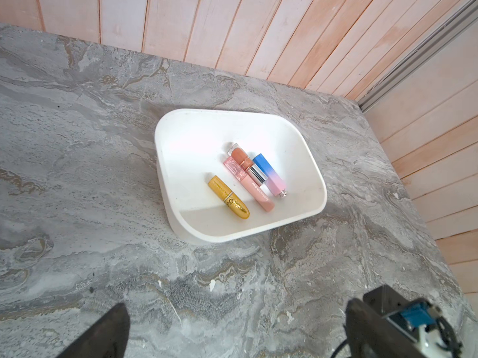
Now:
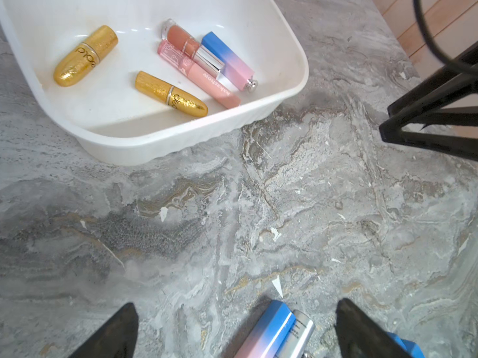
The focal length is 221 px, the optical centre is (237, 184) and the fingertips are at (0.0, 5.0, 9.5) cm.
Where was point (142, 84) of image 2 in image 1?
[213, 185]
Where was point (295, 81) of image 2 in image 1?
[316, 202]
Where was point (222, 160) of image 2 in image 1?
[256, 248]
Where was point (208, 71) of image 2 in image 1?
[255, 181]
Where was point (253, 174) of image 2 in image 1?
[277, 263]
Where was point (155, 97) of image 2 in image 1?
[217, 194]
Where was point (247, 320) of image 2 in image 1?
out of view
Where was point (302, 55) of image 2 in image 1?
[323, 186]
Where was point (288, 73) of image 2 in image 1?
[311, 193]
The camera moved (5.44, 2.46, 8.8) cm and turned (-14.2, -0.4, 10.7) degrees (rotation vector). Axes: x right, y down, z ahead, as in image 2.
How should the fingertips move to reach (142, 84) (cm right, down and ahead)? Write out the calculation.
In image 1: (213, 185)
Lens distortion: small
Corrected for the turn = (213, 185) rotated by (14.2, 0.4, -10.7) degrees = (209, 134)
Shift in x = 209 - 142 = 67 px
Pixels from centre = 209 - 237 = -28 px
Depth = (focal length * move right - pixels from centre * move ahead) / shift = (221 * 5.44 - (-28) * 8.8) / 67 = (1202.24 - (-246.4)) / 67 = 1448.64 / 67 = 21.6 cm
Right of the camera ≈ -9.3 cm
Down from the camera ≈ -9.2 cm
Offset = (right, down, depth) - fingertips = (-9.3, -9.2, 21.6) - (0.0, 5.0, 9.5) = (-9.3, -14.2, 12.1) cm
Would the fingertips close on that exact spot? no
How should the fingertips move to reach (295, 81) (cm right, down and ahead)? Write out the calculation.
In image 1: (316, 202)
Lens distortion: small, but non-square pixels can throw off triangulation
Estimated depth ≈ 23.9 cm
Right of the camera ≈ 6.3 cm
Down from the camera ≈ -10.5 cm
Offset = (right, down, depth) - fingertips = (6.3, -10.5, 23.9) - (0.0, 5.0, 9.5) = (6.3, -15.5, 14.4) cm
Would the fingertips close on that exact spot? no
